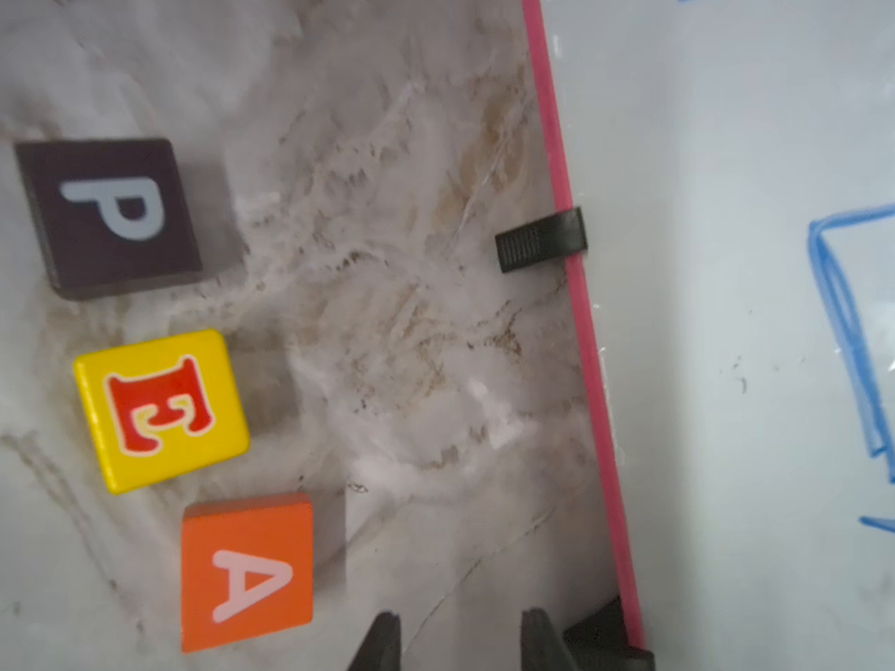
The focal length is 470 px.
Suppose the image is mirrored top-to-bottom; is the cube near <104, 188> then positioned lower in it than the block near <156, 390>?
yes

To put the whiteboard near <853, 138> dead centre, is aiming the camera a bit more to the left the correct fix?
no

